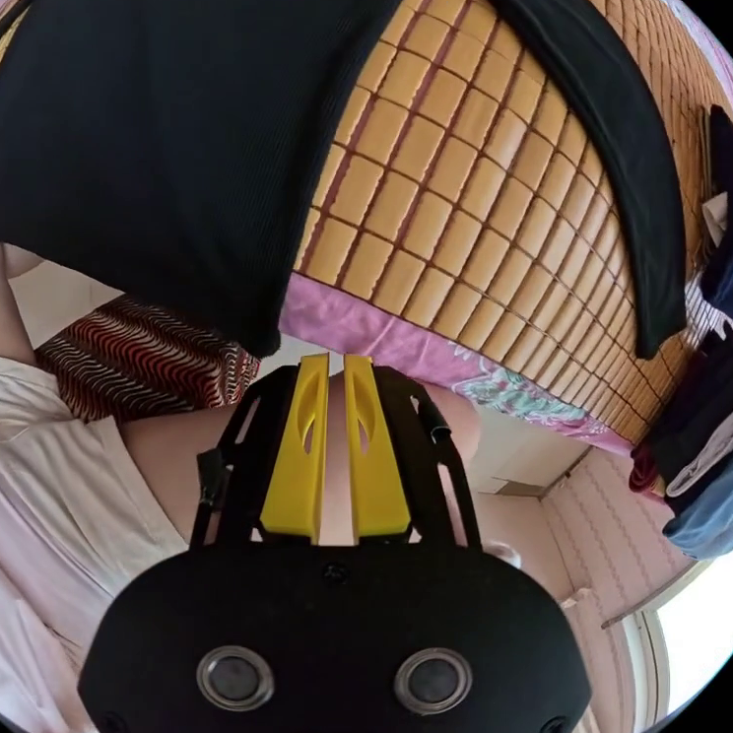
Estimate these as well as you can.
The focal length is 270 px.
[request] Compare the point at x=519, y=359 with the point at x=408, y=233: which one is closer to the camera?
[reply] the point at x=408, y=233
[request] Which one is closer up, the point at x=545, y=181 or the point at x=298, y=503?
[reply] the point at x=298, y=503
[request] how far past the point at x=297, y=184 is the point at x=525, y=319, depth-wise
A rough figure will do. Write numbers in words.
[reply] seven centimetres
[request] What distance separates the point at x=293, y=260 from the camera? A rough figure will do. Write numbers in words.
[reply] fifteen centimetres
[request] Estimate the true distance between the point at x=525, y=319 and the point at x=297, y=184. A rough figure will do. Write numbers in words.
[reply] eighteen centimetres
